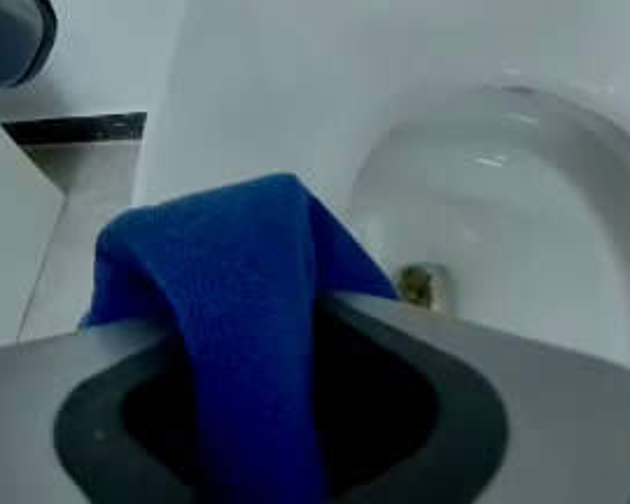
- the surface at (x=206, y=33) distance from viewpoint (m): 0.159
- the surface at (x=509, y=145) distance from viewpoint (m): 0.314
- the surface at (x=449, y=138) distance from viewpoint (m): 0.321
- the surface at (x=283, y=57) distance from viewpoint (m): 0.161
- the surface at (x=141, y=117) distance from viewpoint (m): 0.661
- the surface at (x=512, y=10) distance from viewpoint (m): 0.165
